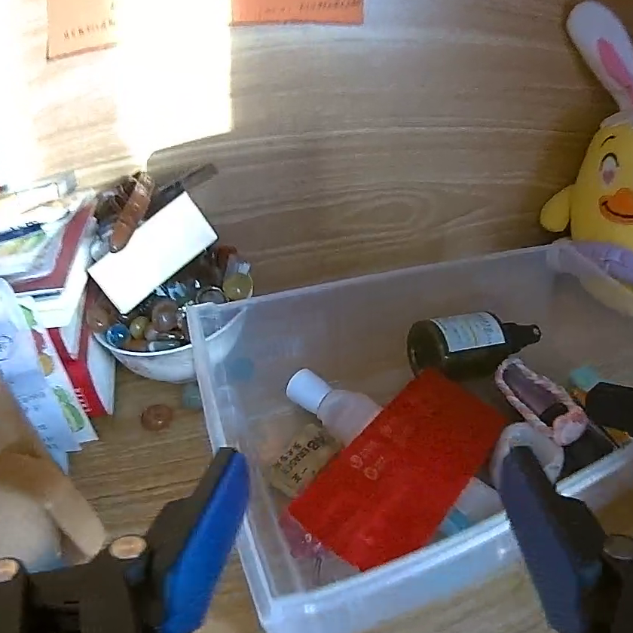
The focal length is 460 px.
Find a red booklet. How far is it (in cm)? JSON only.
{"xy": [382, 497], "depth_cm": 18.6}
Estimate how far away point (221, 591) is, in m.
0.184
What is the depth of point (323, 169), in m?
0.319
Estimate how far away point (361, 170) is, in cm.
33.1
